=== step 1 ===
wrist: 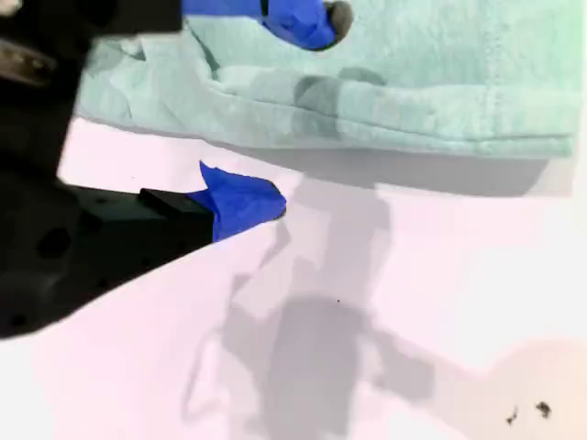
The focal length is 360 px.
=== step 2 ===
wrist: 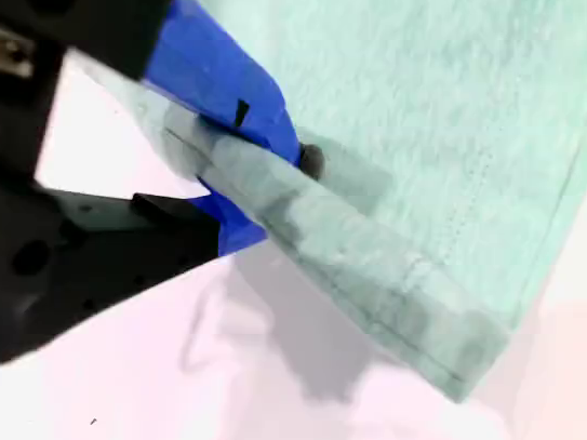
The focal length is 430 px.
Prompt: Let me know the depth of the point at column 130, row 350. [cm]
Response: 18.0 centimeters

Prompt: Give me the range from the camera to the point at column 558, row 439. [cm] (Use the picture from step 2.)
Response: 8.0 centimeters

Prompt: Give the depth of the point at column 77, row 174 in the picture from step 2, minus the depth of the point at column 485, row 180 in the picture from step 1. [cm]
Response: 11.2 centimeters

